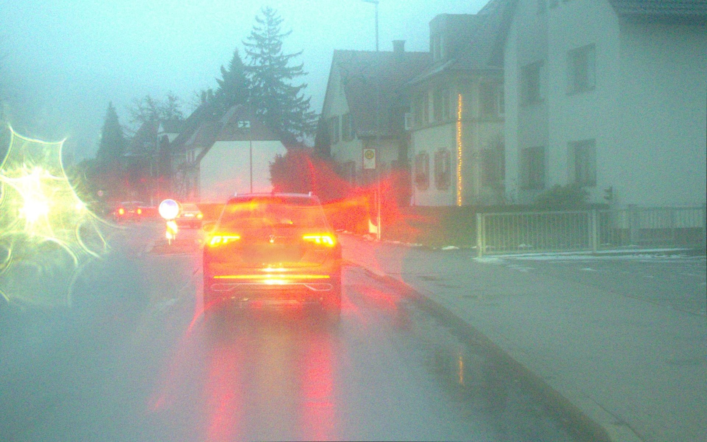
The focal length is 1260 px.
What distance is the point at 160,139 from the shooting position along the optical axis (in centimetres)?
3883

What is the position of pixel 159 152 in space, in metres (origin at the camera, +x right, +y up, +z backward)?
(-5.87, 1.96, -38.75)

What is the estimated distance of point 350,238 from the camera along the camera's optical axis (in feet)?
51.1

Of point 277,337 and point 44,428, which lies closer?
point 44,428

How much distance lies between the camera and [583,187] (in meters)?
36.2

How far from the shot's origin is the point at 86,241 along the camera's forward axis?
38456 millimetres

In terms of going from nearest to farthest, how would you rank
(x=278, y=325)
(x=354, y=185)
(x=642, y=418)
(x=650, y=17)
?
(x=642, y=418) → (x=278, y=325) → (x=650, y=17) → (x=354, y=185)

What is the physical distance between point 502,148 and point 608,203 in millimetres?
16974

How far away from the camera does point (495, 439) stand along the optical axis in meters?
8.15

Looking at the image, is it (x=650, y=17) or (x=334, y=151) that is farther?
(x=334, y=151)

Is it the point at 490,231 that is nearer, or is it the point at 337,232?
the point at 337,232

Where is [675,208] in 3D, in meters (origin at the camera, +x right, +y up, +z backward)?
(9.07, 0.23, -35.28)

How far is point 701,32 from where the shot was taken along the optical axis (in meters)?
35.3

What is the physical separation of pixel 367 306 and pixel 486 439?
742cm

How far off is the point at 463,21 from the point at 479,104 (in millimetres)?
4637

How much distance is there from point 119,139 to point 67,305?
20.6 m

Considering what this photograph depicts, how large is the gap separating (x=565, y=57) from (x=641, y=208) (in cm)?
703

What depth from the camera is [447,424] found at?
862 cm

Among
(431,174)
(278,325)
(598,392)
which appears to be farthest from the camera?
(431,174)

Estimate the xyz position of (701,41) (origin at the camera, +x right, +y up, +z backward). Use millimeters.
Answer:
(9809, 4858, -35294)

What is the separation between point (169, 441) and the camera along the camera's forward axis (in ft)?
26.3

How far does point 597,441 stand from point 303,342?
772 centimetres

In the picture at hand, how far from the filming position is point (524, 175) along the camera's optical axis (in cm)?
4432
